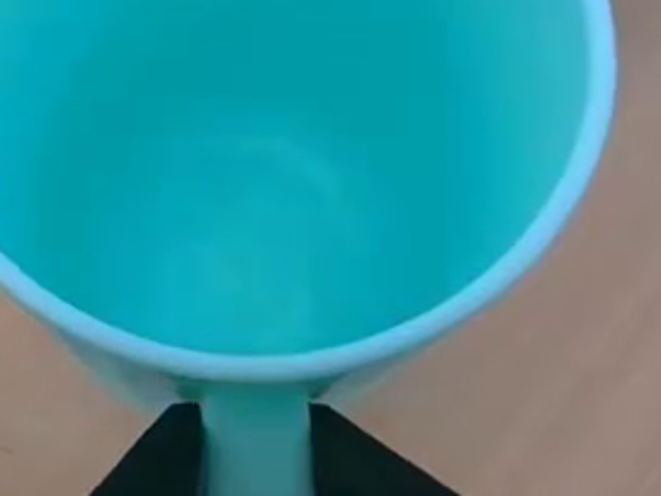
How far from the camera would you say the spot at pixel (601, 421) is? [centimetres] Just the number. Answer: 18.8
Please report the distance between the lens and the spot at pixel (530, 348). [centimetres] Just the number. Answer: 19.1
Distance of the spot at pixel (416, 215) from camera < 20 cm? True or false? Answer: true
How far is the spot at pixel (234, 407) from me, looking through this camera? [centimetres] Just the number. Answer: 9.6
How far back is the spot at pixel (331, 258) relative to the spot at pixel (312, 470), as seen by the camera? [centimetres] Just the number. Answer: 6.7
